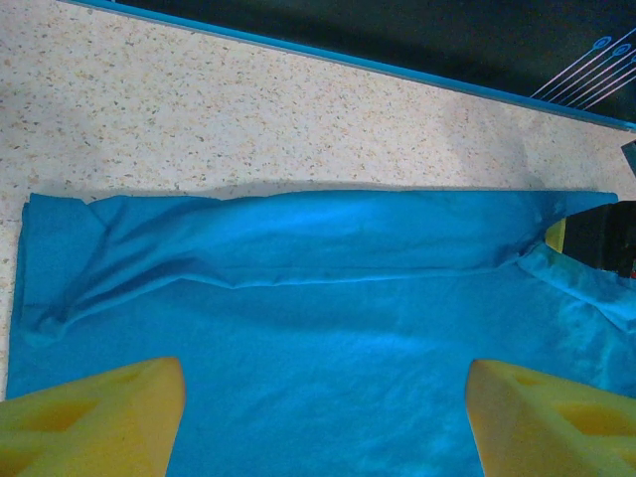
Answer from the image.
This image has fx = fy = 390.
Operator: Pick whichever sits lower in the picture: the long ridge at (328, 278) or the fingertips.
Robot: In the picture, the fingertips appear lower than the long ridge at (328, 278).
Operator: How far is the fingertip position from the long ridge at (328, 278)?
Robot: My estimate: 208 millimeters.
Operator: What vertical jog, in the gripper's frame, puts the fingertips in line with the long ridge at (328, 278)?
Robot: It's 92 millimeters down in the gripper's frame.
